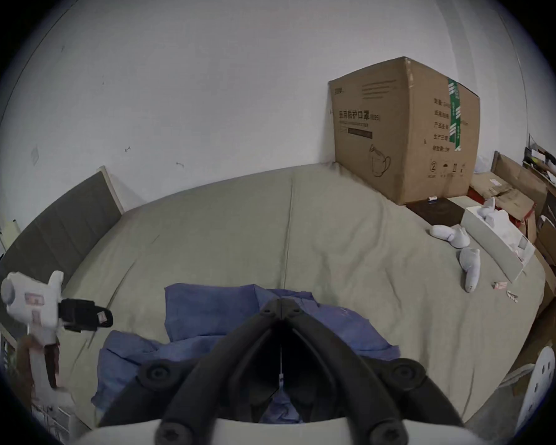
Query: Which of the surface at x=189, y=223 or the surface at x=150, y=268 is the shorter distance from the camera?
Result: The surface at x=150, y=268.
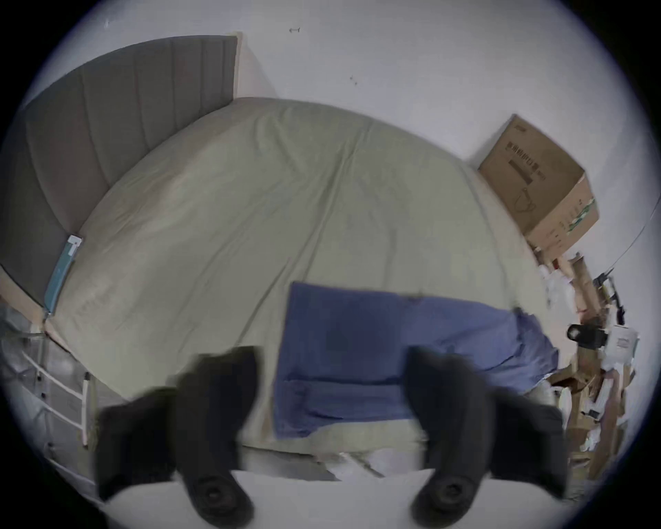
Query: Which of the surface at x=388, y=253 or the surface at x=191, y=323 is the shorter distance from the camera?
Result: The surface at x=191, y=323.
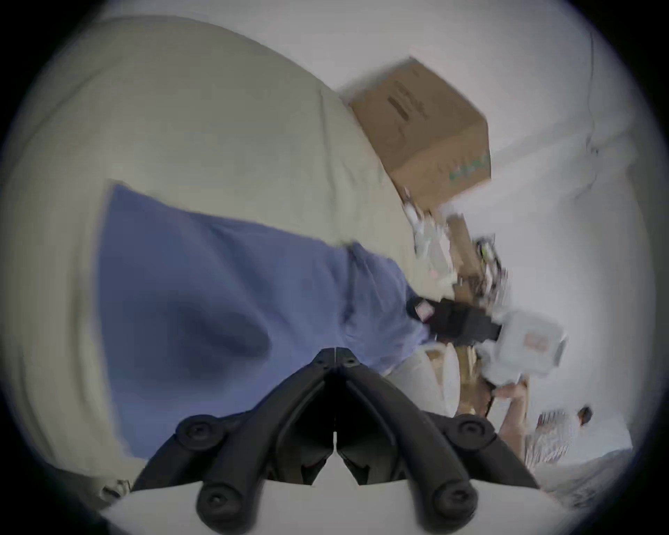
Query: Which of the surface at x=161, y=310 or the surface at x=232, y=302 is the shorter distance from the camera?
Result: The surface at x=161, y=310.
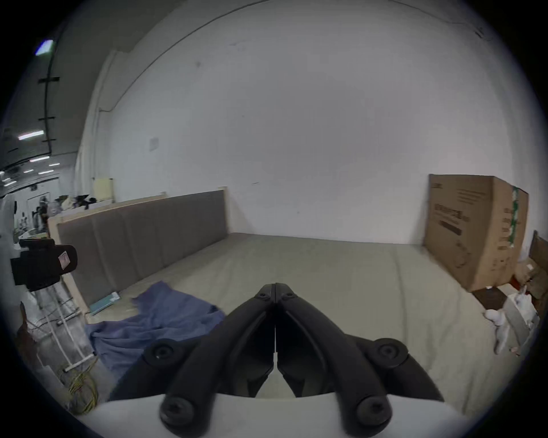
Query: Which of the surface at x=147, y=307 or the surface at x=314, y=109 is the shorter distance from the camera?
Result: The surface at x=147, y=307.
